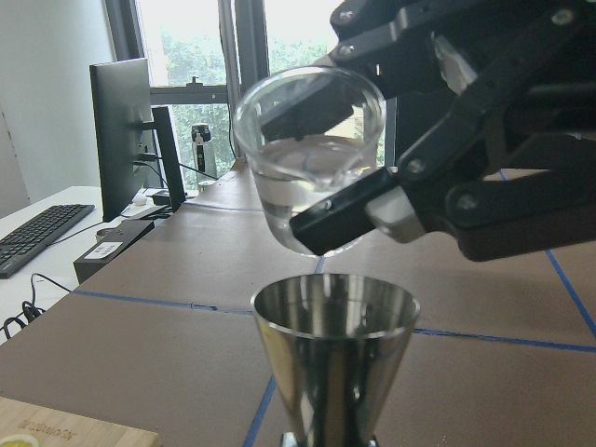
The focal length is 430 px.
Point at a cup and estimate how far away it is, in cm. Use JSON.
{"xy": [309, 123], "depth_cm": 15.4}
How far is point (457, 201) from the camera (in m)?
0.123
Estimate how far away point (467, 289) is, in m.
0.686
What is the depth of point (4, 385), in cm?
53.6
